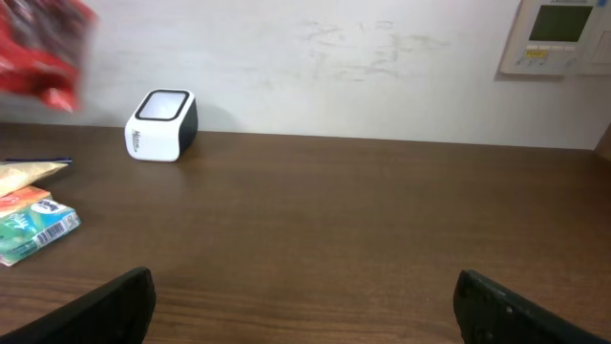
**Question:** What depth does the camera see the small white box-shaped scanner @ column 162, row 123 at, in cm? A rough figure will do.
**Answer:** It's about 50 cm away.

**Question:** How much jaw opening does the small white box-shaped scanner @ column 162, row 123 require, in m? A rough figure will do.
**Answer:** Best guess: 0.12 m.

